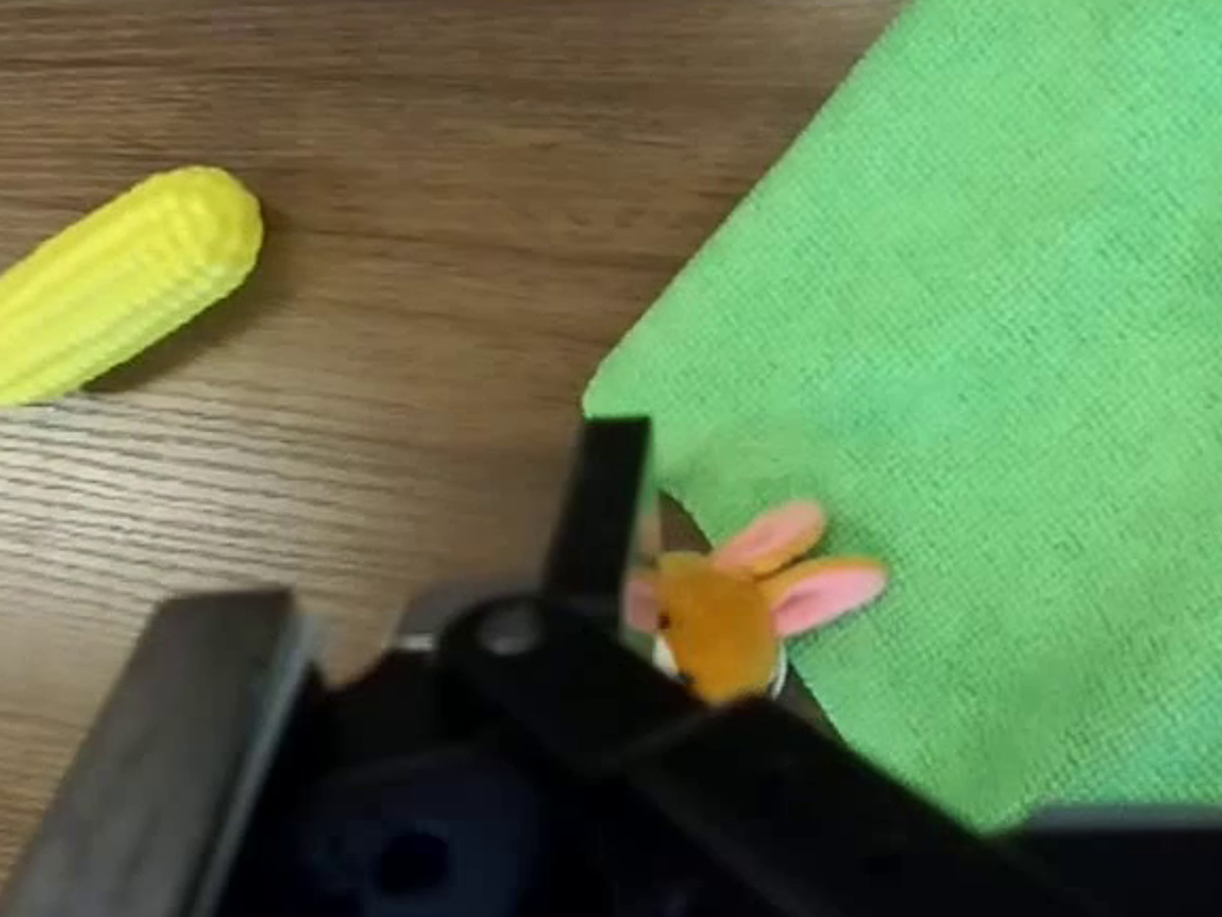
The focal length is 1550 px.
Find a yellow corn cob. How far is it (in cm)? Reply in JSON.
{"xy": [149, 259], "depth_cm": 36.0}
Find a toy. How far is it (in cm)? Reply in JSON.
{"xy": [731, 598], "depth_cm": 30.9}
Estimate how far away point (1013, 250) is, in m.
0.309
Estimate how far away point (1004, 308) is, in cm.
30.9
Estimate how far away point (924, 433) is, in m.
0.318
